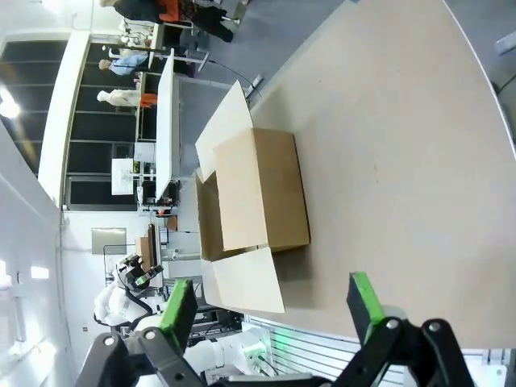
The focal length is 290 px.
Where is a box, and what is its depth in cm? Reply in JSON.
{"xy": [251, 213], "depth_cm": 56.2}
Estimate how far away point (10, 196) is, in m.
2.389
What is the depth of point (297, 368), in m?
0.830
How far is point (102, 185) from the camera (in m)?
5.179
